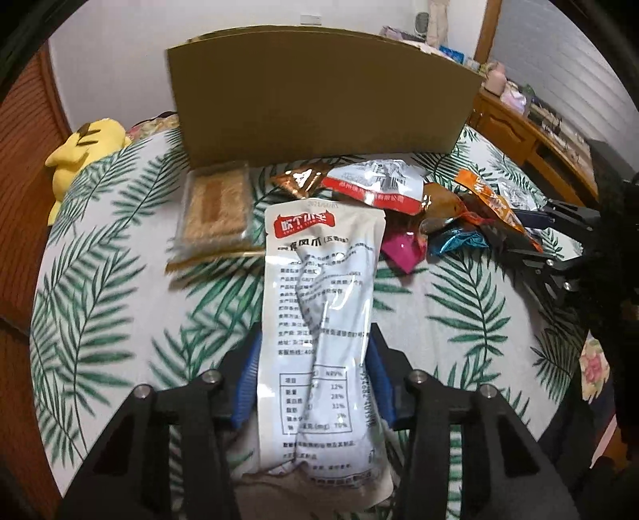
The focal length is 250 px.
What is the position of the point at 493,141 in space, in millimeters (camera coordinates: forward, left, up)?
(1012, -1022, 716)

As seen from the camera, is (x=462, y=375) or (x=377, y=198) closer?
(x=462, y=375)

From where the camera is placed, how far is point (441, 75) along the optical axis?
16.2 centimetres

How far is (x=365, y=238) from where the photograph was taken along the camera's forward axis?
5.22 inches

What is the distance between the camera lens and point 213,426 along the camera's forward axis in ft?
0.18

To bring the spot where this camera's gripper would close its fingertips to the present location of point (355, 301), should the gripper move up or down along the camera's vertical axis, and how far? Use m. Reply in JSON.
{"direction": "up", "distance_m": 0.019}

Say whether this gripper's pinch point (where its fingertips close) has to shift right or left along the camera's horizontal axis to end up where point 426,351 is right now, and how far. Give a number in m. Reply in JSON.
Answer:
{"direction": "right", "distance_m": 0.065}

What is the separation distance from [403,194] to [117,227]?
23.2 centimetres

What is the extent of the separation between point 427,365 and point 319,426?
0.257ft

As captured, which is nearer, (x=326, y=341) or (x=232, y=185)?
(x=326, y=341)

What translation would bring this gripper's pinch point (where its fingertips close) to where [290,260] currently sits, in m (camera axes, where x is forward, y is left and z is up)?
(0.003, 0.014, 0.038)

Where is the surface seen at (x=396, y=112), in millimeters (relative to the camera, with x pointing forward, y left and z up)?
(196, -77, 149)

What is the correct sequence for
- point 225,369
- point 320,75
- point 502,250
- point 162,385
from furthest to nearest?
point 502,250, point 320,75, point 162,385, point 225,369

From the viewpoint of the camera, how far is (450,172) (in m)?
0.24

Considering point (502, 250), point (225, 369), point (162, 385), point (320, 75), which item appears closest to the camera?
point (225, 369)

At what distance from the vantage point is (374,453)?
7.5 centimetres

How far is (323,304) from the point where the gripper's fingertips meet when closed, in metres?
0.03

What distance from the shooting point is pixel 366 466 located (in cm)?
7.1

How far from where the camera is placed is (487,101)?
3.004ft

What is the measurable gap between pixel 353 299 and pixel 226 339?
0.07 m

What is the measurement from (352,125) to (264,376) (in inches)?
8.37

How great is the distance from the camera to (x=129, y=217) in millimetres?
167

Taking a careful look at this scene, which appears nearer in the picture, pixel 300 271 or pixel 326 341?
pixel 326 341

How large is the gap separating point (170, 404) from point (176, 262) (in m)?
0.09

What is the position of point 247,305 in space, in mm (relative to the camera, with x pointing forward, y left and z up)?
(137, 40, -23)

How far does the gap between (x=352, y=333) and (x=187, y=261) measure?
0.334ft

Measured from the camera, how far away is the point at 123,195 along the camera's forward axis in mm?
181
